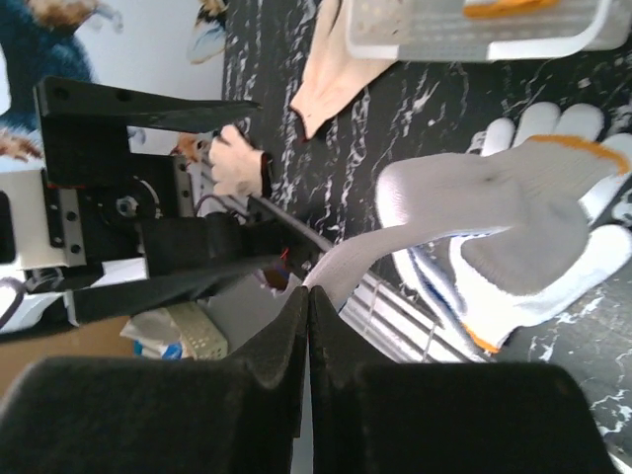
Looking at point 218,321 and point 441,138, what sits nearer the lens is point 441,138.
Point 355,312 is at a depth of 0.535 m.
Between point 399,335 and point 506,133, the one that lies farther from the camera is point 399,335.
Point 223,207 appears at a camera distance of 0.801 m.
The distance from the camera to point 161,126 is 0.255 m.
